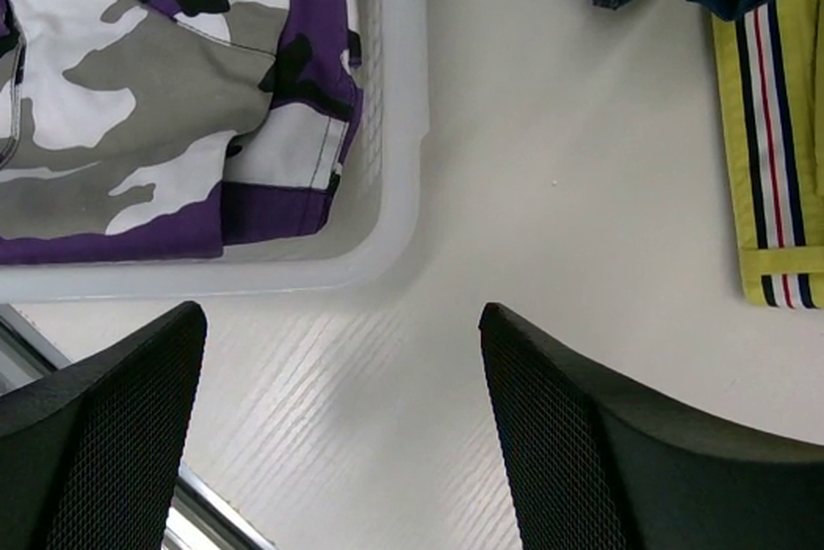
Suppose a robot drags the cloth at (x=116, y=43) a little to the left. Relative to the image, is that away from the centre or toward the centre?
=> Away from the centre
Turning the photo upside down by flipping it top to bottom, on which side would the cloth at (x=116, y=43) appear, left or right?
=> Left
